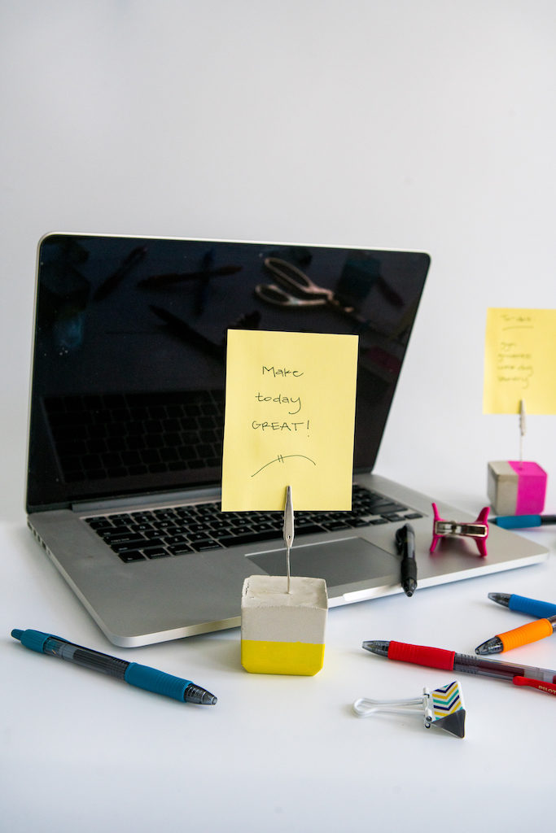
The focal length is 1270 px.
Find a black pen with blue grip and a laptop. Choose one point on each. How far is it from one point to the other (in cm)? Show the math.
Black pen with blue grip: pixel (115, 667), depth ≈ 73.5 cm
Laptop: pixel (172, 429), depth ≈ 98.8 cm
Offset in the image plane ≈ 13.6 cm
Depth offset = 98.8 - 73.5 = 25.3 cm
Straight-line distance = √(offset in the image plane² + depth offset²) = √(13.6² + 25.3²) = 28.7 cm
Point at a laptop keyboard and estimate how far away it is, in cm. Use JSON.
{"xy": [229, 525], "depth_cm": 93.3}
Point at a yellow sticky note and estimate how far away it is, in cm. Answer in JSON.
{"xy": [288, 420], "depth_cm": 76.5}
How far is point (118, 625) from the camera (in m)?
0.766
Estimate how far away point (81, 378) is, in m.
0.937
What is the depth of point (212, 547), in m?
0.886
